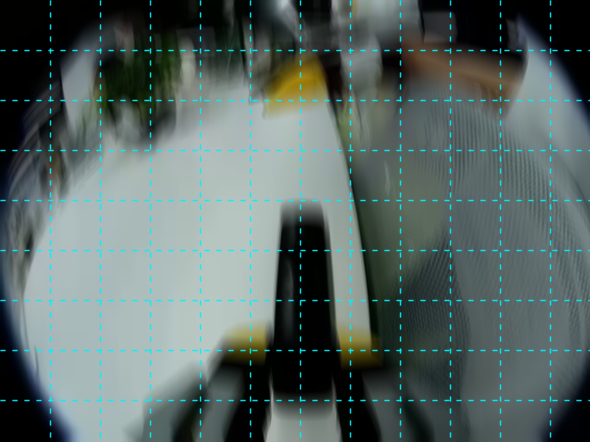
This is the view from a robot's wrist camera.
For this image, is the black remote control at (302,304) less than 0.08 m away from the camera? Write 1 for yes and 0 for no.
0

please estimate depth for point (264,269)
Approximately 0.16 m

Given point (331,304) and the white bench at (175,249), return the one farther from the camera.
The white bench at (175,249)

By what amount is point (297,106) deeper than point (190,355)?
Approximately 0.29 m

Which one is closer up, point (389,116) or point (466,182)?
Point (466,182)

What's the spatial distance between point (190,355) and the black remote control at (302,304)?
Approximately 0.10 m

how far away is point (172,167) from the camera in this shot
Approximately 0.25 m

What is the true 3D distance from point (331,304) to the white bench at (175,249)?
Approximately 0.16 m

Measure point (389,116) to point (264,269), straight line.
Approximately 0.21 m

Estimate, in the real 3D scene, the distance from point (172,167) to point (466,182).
Approximately 0.38 m

